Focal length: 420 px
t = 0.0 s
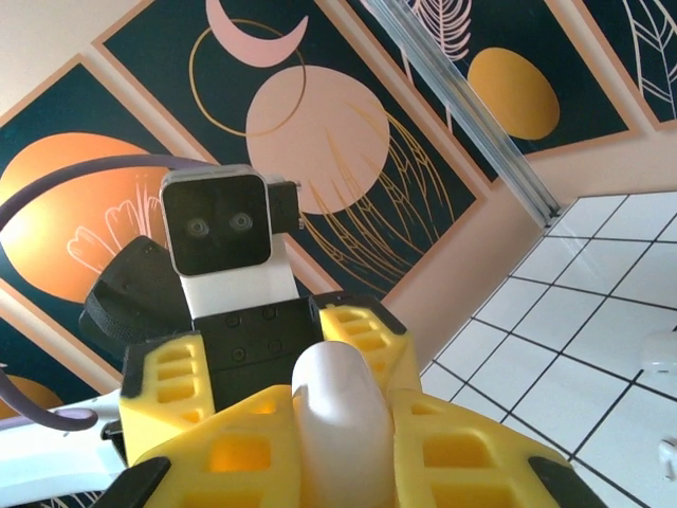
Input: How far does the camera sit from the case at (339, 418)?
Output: 7.3 cm, roughly.
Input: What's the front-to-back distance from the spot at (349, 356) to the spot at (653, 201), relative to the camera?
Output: Close to 51.6 cm.
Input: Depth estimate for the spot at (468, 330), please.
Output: It's 70.4 cm away.
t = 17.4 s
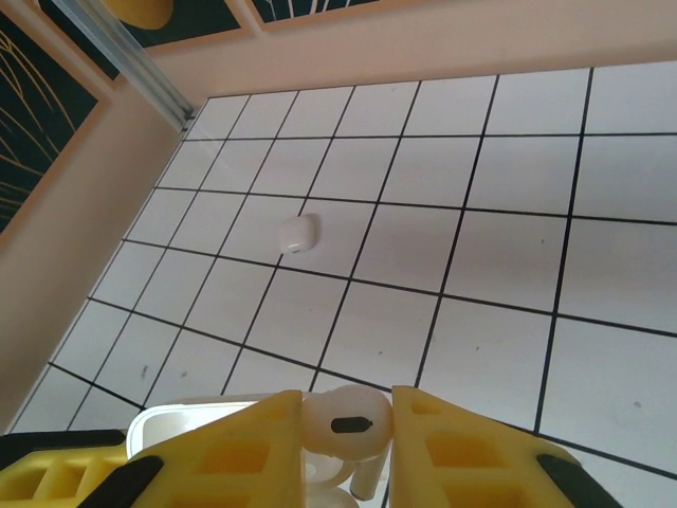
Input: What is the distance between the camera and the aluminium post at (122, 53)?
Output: Maybe 68.2 cm.
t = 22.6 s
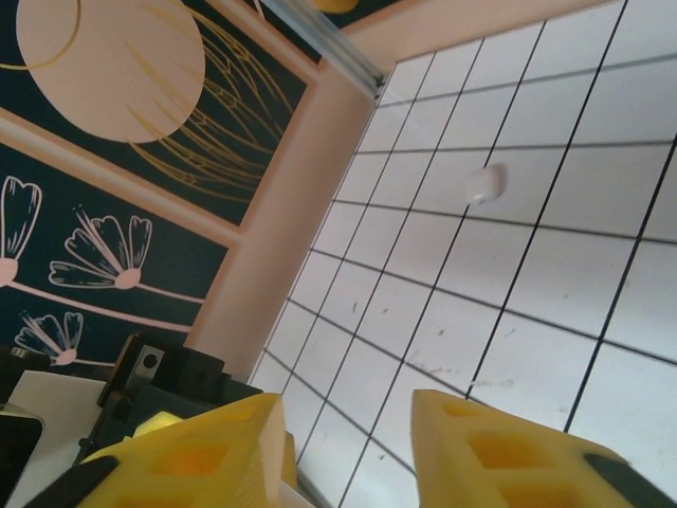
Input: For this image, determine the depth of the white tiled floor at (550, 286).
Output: Roughly 42.2 cm from the viewpoint.
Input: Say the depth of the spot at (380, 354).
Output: The spot at (380, 354) sits about 55.2 cm away.
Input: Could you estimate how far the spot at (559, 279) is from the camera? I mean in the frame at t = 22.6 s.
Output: 41.8 cm, roughly.
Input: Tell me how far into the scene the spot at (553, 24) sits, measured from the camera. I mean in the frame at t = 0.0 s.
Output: It's about 54.2 cm away.
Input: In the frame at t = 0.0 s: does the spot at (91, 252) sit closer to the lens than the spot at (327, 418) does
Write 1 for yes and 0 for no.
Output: 0
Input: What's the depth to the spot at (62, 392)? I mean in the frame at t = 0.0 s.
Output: That's 65.5 cm.
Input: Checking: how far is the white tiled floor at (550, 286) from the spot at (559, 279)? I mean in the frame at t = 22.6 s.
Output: About 1.0 cm, straight-line.
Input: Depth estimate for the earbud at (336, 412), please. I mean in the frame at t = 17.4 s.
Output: Around 8.7 cm.
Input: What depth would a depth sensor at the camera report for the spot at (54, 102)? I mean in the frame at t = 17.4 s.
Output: 62.0 cm, roughly.
